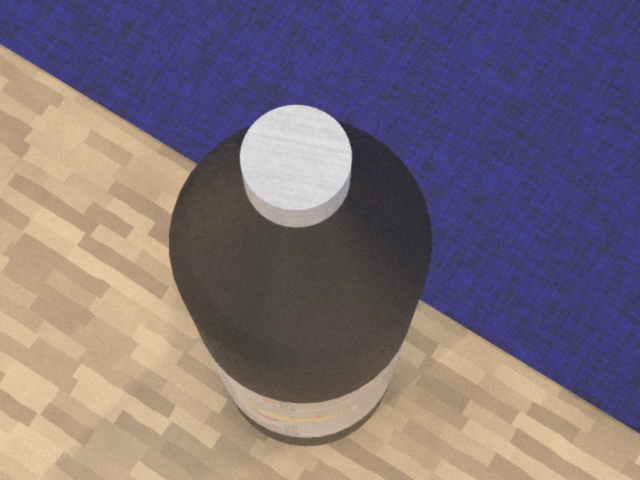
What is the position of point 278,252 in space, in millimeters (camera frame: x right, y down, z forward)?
(-12, 4, 336)

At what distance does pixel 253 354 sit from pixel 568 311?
3.929ft

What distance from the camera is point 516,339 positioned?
1508mm

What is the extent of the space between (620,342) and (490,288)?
18.1 cm

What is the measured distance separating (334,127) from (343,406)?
0.193m

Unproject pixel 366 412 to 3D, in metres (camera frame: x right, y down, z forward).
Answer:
(0.022, 0.082, 0.553)

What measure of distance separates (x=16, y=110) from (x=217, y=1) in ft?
3.372

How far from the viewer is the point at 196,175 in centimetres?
38.4

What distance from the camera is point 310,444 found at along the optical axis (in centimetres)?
59.1

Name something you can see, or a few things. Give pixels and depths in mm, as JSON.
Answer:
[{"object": "bottle", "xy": [302, 270], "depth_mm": 341}]

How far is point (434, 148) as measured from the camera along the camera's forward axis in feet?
5.187

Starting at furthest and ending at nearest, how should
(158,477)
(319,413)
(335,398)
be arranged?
(158,477)
(319,413)
(335,398)

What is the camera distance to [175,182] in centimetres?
63.8

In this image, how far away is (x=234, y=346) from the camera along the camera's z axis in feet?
1.228

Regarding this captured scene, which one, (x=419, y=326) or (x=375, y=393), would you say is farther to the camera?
(x=419, y=326)

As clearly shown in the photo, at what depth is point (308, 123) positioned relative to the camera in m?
0.314

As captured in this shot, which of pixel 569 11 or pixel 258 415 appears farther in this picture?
pixel 569 11

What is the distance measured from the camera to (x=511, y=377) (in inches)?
23.94
